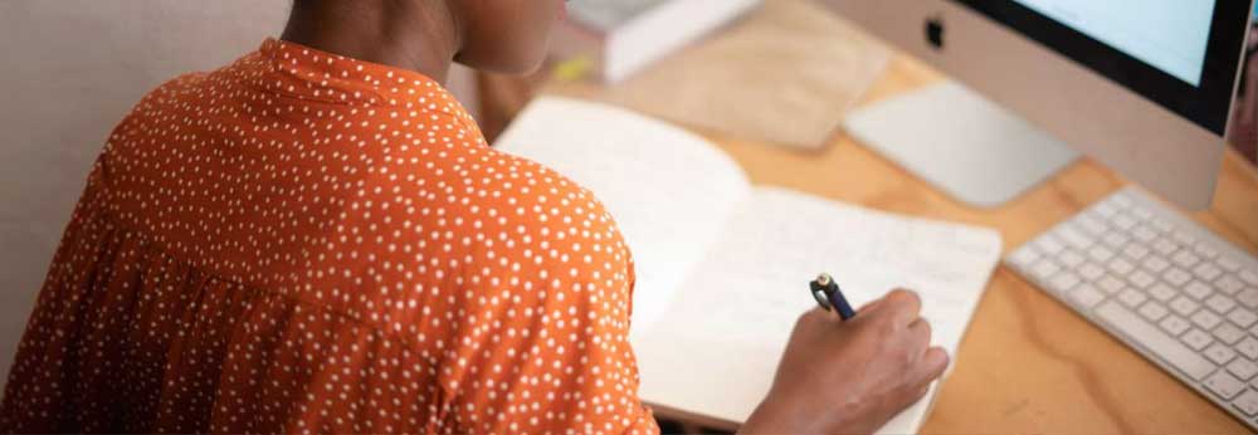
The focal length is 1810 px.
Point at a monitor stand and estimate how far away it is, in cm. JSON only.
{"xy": [960, 142], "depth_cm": 145.1}
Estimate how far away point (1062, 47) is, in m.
1.30
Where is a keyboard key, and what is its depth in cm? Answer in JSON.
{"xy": [1155, 341], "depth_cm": 122.8}
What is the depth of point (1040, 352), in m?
1.24
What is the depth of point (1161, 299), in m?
1.25
